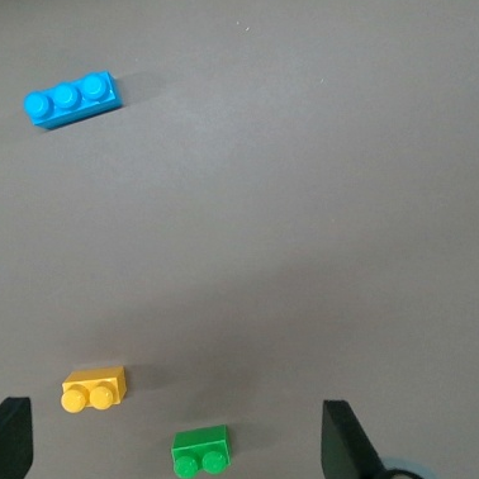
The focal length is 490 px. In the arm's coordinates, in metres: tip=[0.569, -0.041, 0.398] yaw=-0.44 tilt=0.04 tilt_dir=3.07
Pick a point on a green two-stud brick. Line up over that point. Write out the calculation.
Green two-stud brick: at (202, 447)
Where the gripper would land: (216, 242)
Error right in the image ≈ -0.018 m
Error up in the image ≈ -0.226 m
Image right, in the arm's axes = (cos(yaw), sin(yaw)) = (cos(-0.44), sin(-0.44)) = (0.905, -0.426)
Image up, in the arm's axes = (-sin(yaw), cos(yaw)) = (0.426, 0.905)
Move = error right × image right + error up × image up = -0.018 × (0.905, -0.426) + (-0.226) × (0.426, 0.905) = (-0.113, -0.197) m
New position = tip + move = (0.569, -0.041) + (-0.113, -0.197) = (0.456, -0.238) m
Length of the move = √((-0.113)² + (-0.197)²) = 0.227 m
Already lined up (within 0.02 m)? 0.227 ≥ 0.02, so no
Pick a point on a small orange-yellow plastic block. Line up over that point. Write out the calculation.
Small orange-yellow plastic block: at (98, 389)
Where the gripper would land: (216, 242)
Error right in the image ≈ -0.129 m
Error up in the image ≈ -0.151 m
Image right, in the arm's axes = (cos(yaw), sin(yaw)) = (cos(-0.44), sin(-0.44)) = (0.905, -0.426)
Image up, in the arm's axes = (-sin(yaw), cos(yaw)) = (0.426, 0.905)
Move = error right × image right + error up × image up = -0.129 × (0.905, -0.426) + (-0.151) × (0.426, 0.905) = (-0.181, -0.082) m
New position = tip + move = (0.569, -0.041) + (-0.181, -0.082) = (0.388, -0.123) m
Length of the move = √((-0.181)² + (-0.082)²) = 0.199 m
Already lined up (within 0.02 m)? 0.199 ≥ 0.02, so no
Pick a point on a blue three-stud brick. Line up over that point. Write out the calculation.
Blue three-stud brick: at (77, 99)
Where the gripper would land: (216, 242)
Error right in the image ≈ -0.143 m
Error up in the image ≈ 0.160 m
Image right, in the arm's axes = (cos(yaw), sin(yaw)) = (cos(-0.44), sin(-0.44)) = (0.905, -0.426)
Image up, in the arm's axes = (-sin(yaw), cos(yaw)) = (0.426, 0.905)
Move = error right × image right + error up × image up = -0.143 × (0.905, -0.426) + 0.160 × (0.426, 0.905) = (-0.061, 0.206) m
New position = tip + move = (0.569, -0.041) + (-0.061, 0.206) = (0.508, 0.165) m
Length of the move = √((-0.061)² + 0.206²) = 0.215 m
Already lined up (within 0.02 m)? 0.215 ≥ 0.02, so no
